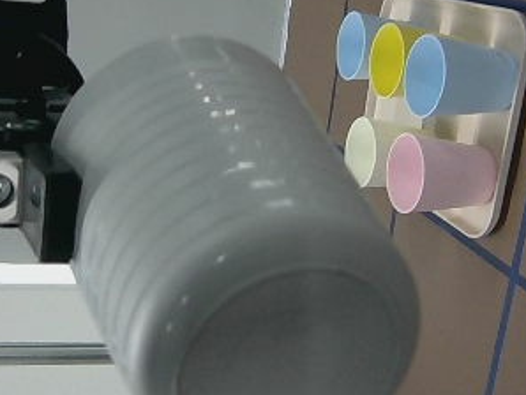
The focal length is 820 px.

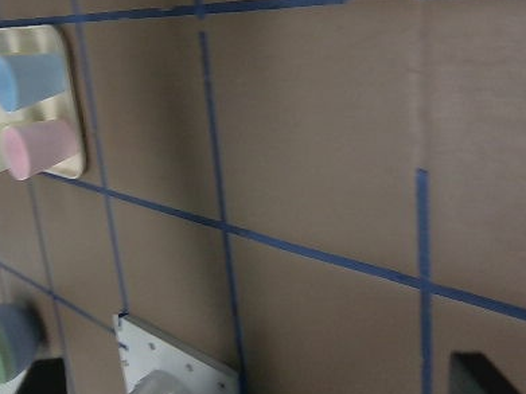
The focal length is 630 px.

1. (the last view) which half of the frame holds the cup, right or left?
left
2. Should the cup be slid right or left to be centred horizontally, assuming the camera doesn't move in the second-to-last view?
left
